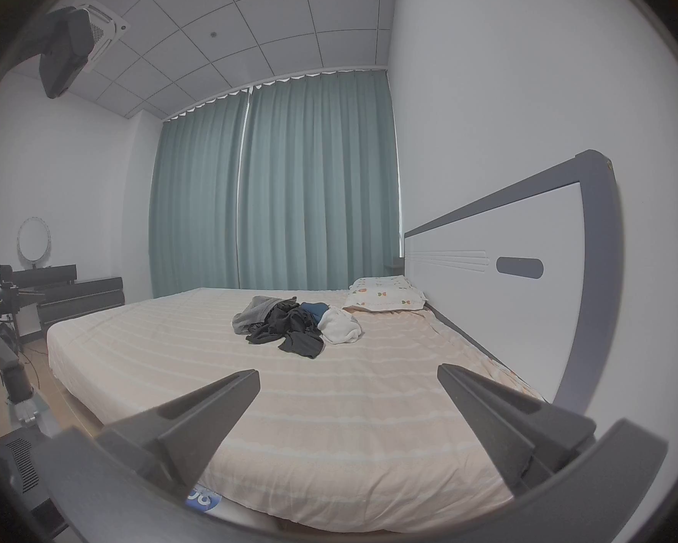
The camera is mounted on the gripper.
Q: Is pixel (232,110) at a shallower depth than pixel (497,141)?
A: No.
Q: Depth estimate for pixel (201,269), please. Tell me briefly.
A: Around 6.7 ft.
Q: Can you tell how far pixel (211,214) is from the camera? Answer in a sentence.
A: I'd say 6.5 ft.
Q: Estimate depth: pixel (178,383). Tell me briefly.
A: Roughly 1.2 ft.
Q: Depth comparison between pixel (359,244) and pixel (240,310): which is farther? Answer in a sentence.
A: It's pixel (359,244).
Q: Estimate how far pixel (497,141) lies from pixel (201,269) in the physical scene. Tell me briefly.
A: About 8.7 ft apart.
